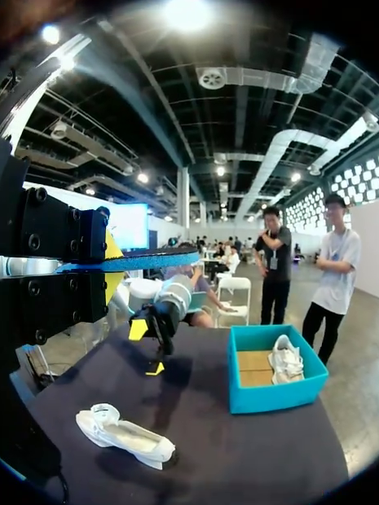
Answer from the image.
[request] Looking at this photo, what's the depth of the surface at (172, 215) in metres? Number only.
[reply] 6.88
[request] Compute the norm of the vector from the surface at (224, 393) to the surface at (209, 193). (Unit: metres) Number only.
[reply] 7.27
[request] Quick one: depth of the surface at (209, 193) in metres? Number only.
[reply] 7.00
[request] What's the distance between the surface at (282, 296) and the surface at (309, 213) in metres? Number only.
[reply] 6.31
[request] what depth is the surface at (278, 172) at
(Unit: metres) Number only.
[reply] 5.26
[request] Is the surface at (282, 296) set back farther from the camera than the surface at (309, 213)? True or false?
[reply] false
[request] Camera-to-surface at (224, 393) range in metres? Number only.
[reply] 0.43
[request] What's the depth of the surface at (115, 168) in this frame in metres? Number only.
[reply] 4.82
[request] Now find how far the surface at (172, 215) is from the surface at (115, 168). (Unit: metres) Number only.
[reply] 2.98
